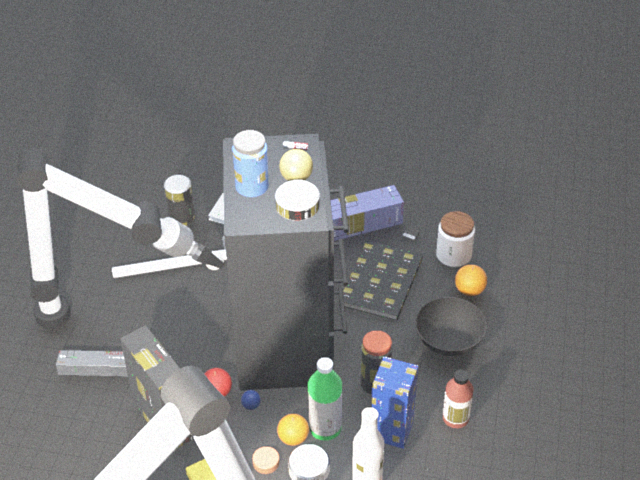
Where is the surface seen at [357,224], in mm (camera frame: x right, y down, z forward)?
(93, -38, 2800)

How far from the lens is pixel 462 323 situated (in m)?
2.602

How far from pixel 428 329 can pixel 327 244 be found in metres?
0.509

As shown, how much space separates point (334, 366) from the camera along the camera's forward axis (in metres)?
2.533

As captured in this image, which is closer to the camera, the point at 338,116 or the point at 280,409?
the point at 280,409

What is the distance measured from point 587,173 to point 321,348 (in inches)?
39.11

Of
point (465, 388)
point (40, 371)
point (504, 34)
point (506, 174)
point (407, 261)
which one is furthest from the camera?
point (504, 34)

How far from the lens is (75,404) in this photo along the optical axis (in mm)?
2465

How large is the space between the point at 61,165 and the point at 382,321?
1.001 meters

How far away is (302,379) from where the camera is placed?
247.5 centimetres

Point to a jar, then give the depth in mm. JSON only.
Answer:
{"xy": [250, 163], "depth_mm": 2157}

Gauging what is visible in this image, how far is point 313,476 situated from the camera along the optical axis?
2.291 metres

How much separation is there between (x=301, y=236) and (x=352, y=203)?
2.133 feet

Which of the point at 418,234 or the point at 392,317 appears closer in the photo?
the point at 392,317

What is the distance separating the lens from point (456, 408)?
2364 mm

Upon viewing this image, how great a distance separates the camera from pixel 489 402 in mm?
2460

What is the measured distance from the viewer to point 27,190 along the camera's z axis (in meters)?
2.324

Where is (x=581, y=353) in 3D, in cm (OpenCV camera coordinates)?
(58.9, 25.6, 255.4)
